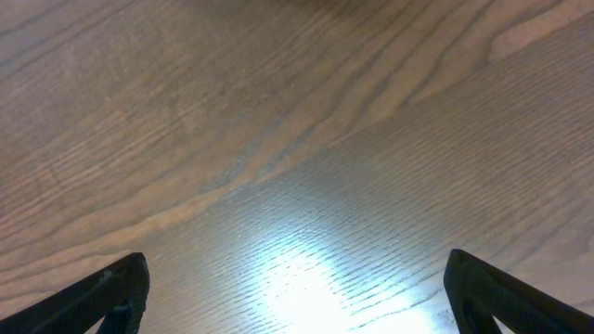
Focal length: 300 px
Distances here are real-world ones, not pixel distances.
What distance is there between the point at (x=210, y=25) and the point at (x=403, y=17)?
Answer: 15.9 cm
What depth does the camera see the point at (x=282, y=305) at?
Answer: 28.6 cm
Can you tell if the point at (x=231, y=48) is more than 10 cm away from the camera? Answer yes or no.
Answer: Yes
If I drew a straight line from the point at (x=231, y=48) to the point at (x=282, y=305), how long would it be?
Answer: 23.9 cm
